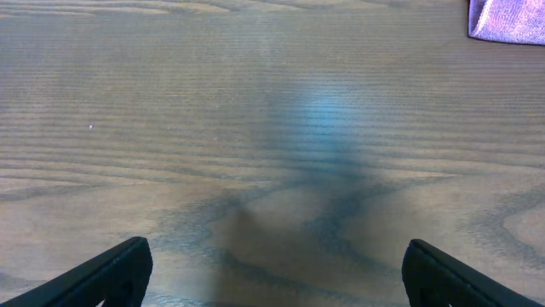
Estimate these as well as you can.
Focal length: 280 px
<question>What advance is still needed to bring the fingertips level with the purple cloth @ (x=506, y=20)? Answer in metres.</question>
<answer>0.197</answer>
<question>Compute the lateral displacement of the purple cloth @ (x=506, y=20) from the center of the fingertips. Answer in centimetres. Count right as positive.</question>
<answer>20.3</answer>
